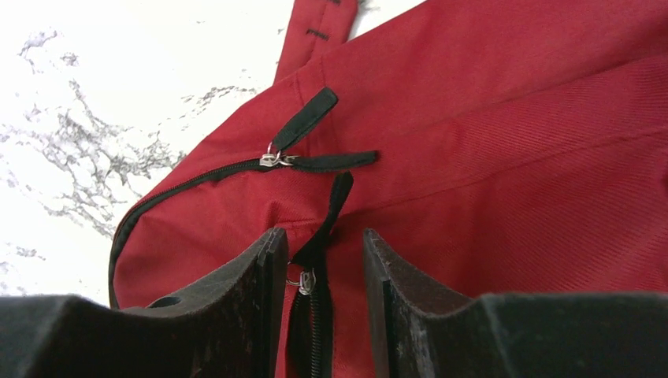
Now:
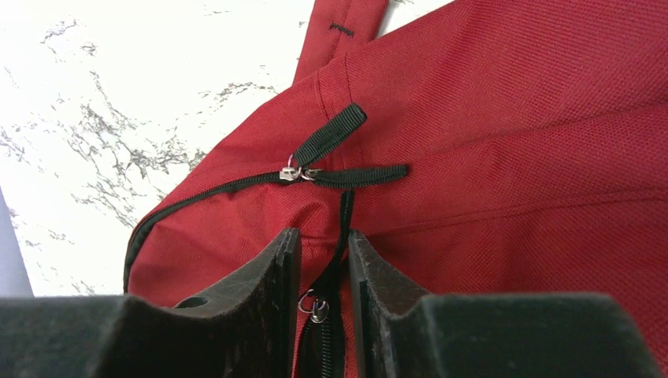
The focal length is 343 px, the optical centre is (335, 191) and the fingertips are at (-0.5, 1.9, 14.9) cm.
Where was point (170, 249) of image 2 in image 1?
[155, 239]
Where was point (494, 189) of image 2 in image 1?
[456, 162]
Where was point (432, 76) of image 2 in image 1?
[398, 70]
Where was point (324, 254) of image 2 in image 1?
[309, 234]
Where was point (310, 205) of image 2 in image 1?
[290, 189]
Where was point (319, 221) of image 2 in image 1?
[299, 204]
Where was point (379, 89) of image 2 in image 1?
[351, 83]
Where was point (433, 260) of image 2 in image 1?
[408, 227]
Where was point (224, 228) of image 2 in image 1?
[207, 216]
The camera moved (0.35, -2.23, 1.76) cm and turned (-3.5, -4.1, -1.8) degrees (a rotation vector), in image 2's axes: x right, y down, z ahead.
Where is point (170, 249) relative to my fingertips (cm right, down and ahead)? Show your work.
Same point in image 1: (155, 239)
Lens distortion: small
Corrected for the turn = (155, 239) rotated by (3.5, 4.1, 1.8) degrees = (185, 211)
Parallax in y = 211 − 249 = -38 px
Pixels from centre = 211 − 191 = 20 px
Depth = (focal length × move down − pixels from centre × move ahead) / parallax = (343 × (-2.23) − 20 × 1.76) / (-38) = (-764.89 − 35.2) / (-38) = -800.09 / (-38) = 21.1 cm
Right of the camera ≈ -10.3 cm
Down from the camera ≈ 3.6 cm
Offset = (right, down, depth) − fingertips = (-10.3, 3.6, 21.1) − (-0.5, 1.9, 14.9) = (-9.8, 1.7, 6.2) cm
Would the fingertips close on that exact spot? no
